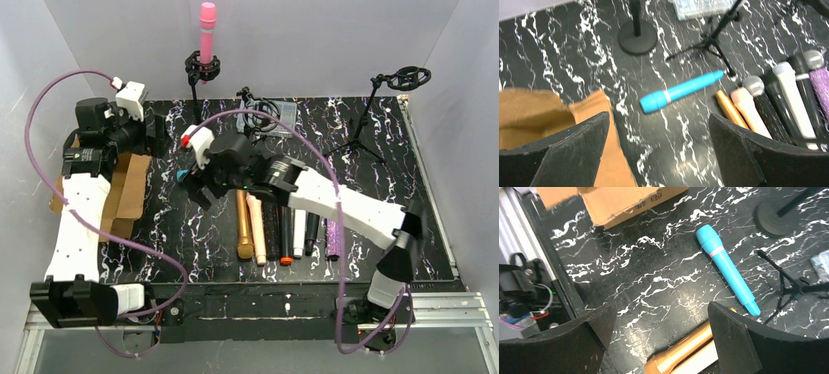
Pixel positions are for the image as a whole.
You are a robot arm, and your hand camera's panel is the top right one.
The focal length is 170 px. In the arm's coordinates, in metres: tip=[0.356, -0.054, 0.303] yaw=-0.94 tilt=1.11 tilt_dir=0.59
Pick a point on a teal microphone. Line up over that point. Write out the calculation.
Teal microphone: pixel (680, 91)
Spot straight below the gripper: (649, 128)
Gap right in the image ≈ 0.073 m
Gap up in the image ≈ 0.087 m
Image right, in the arm's axes = (cos(yaw), sin(yaw)) = (cos(-0.94), sin(-0.94)) = (0.590, -0.808)
Image up, in the arm's axes = (-sin(yaw), cos(yaw)) = (0.808, 0.590)
Move = gap right × image right + gap up × image up = 0.073 × (0.590, -0.808) + 0.087 × (0.808, 0.590) = (0.113, -0.008) m
Target = tip + move = (0.356, -0.054) + (0.113, -0.008) = (0.469, -0.062) m
Length of the move = √(0.113² + (-0.008)²) = 0.113 m
Lined up before moving (within 0.02 m)? 0.113 ≥ 0.02, so no
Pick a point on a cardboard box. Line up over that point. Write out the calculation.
Cardboard box: pixel (534, 113)
Spot straight below the gripper: (649, 128)
Gap right in the image ≈ -0.196 m
Gap up in the image ≈ 0.016 m
Image right, in the arm's axes = (cos(yaw), sin(yaw)) = (cos(-0.94), sin(-0.94)) = (0.590, -0.808)
Image up, in the arm's axes = (-sin(yaw), cos(yaw)) = (0.808, 0.590)
Move = gap right × image right + gap up × image up = -0.196 × (0.590, -0.808) + 0.016 × (0.808, 0.590) = (-0.103, 0.168) m
Target = tip + move = (0.356, -0.054) + (-0.103, 0.168) = (0.253, 0.114) m
Length of the move = √((-0.103)² + 0.168²) = 0.197 m
Lined up before moving (within 0.02 m)? 0.197 ≥ 0.02, so no
